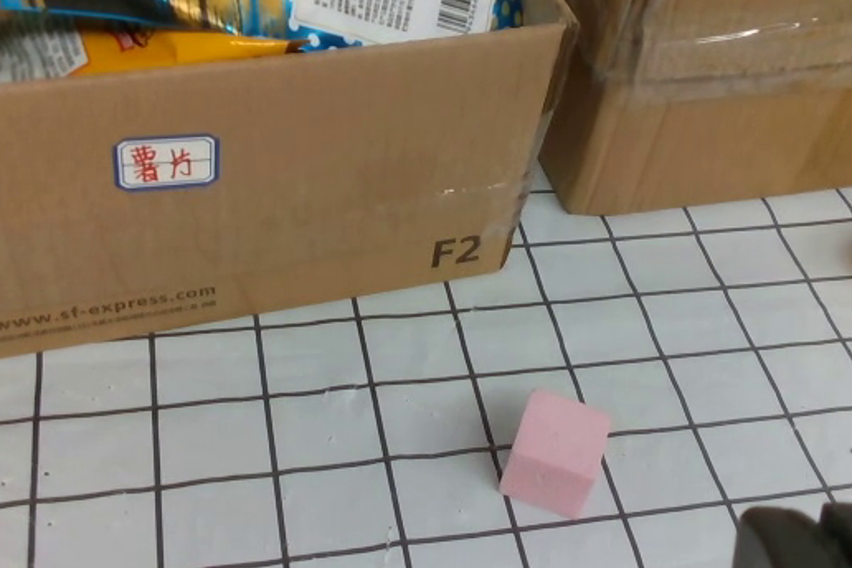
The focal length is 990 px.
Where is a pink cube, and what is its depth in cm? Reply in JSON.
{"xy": [557, 449], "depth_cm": 39.7}
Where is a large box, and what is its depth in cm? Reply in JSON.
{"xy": [763, 56], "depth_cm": 45.9}
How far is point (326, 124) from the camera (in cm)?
38.4
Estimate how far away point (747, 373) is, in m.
0.478
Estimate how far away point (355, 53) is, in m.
0.364
